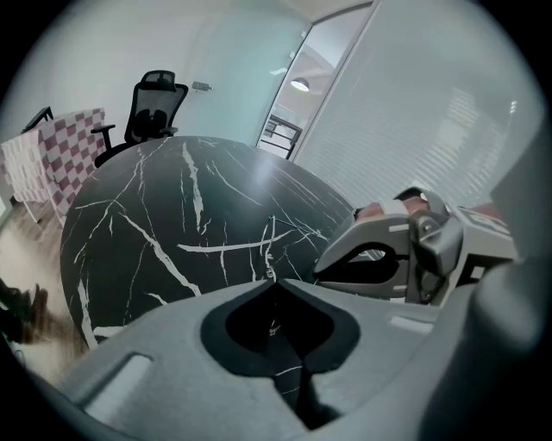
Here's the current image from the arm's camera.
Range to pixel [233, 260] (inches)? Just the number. 6.0
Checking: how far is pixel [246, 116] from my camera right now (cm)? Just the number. 135.6
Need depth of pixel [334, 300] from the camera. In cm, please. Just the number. 6.5
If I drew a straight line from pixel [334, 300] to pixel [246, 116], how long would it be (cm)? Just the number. 185.3
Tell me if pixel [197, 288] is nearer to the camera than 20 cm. yes
